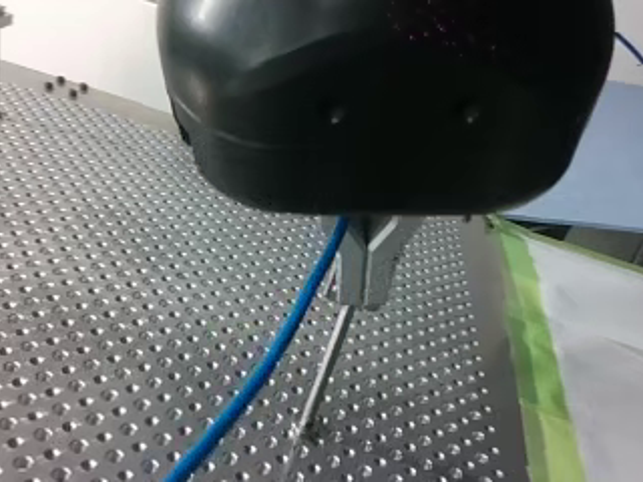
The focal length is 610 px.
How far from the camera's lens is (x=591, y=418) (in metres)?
0.481

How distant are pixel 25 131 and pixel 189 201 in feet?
0.628

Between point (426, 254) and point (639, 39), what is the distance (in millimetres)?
812

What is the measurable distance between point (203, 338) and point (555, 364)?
0.305 meters

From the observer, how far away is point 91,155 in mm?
622

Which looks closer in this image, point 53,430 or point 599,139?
point 53,430

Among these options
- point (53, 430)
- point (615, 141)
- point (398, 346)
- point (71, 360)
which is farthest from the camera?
point (615, 141)

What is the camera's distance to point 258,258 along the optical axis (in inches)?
21.36

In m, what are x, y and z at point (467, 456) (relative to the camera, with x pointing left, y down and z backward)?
(-0.096, 0.143, -0.402)

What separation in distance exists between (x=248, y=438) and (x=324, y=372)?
62 mm

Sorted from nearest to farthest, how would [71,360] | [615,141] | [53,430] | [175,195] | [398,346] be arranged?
1. [53,430]
2. [71,360]
3. [398,346]
4. [175,195]
5. [615,141]

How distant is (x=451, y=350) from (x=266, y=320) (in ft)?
0.517

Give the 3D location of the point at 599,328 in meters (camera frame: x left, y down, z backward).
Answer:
(-0.278, 0.088, -0.612)

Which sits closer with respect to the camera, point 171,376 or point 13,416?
point 13,416

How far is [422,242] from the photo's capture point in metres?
0.663

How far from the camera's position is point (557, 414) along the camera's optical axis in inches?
18.40

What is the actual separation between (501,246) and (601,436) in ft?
0.946

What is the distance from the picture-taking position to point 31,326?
15.56 inches

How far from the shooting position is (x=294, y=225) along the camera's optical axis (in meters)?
0.613

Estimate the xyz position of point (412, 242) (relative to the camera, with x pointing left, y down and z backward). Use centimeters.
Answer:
(-9.8, 0.1, -65.7)

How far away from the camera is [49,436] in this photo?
12.94 inches

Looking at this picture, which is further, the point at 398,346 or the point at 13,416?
the point at 398,346

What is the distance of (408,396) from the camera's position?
43.7 centimetres
